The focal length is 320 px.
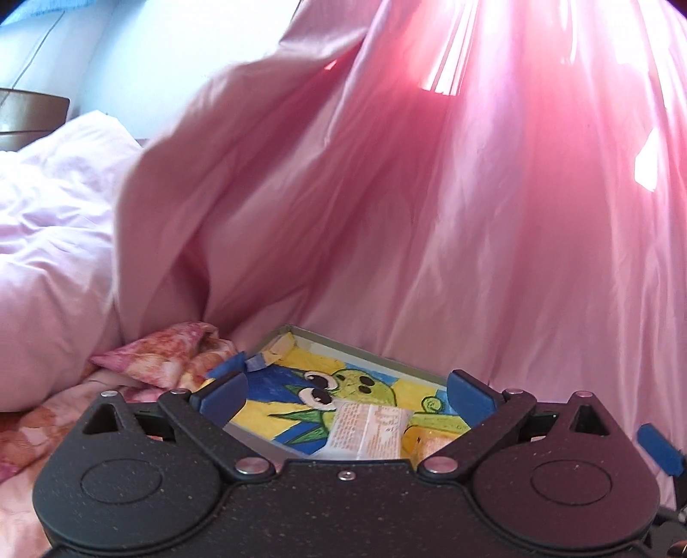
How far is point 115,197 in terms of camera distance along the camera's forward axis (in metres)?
0.28

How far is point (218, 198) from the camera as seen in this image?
40.5 cm

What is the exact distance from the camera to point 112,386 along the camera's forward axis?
12.16 inches

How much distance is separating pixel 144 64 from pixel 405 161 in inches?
35.08

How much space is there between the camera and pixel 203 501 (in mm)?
46

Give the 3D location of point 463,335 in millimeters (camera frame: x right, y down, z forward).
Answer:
(175, 60, 456)

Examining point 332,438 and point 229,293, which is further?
point 229,293

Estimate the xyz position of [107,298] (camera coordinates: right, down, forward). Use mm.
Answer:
(-290, 4, 310)

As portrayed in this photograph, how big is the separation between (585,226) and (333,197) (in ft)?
1.49

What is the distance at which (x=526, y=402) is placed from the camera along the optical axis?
3.33 inches

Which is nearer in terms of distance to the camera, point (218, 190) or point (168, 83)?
point (218, 190)

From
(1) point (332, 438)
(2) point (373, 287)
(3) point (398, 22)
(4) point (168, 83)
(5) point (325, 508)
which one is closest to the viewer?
(5) point (325, 508)

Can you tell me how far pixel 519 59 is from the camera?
1.111ft

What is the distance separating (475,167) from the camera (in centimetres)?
39.1

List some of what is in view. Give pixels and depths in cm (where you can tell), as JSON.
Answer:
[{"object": "floral cushion", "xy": [163, 356], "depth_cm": 34.4}, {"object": "pink curtain", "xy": [429, 193], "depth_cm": 45.6}, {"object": "pale pink pillow", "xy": [47, 257]}, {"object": "shallow box", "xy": [369, 356], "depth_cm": 49.9}]

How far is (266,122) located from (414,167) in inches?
10.53

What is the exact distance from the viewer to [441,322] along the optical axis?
46.1cm

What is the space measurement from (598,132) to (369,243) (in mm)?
527
